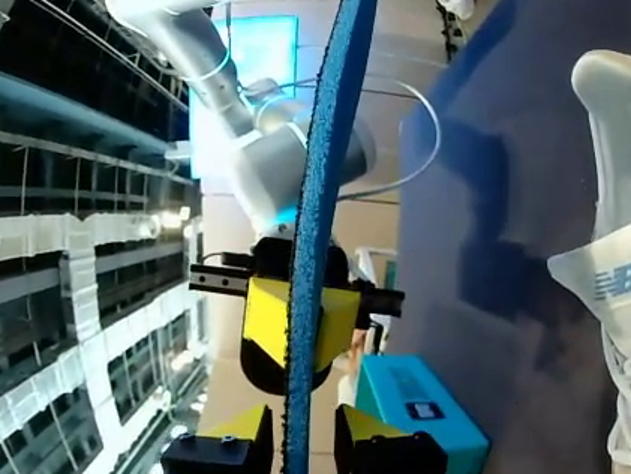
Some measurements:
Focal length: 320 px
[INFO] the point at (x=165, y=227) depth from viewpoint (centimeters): 598
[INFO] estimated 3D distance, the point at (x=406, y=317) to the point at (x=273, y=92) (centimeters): 64
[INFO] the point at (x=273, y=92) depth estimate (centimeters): 58
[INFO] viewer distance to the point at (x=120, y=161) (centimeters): 478
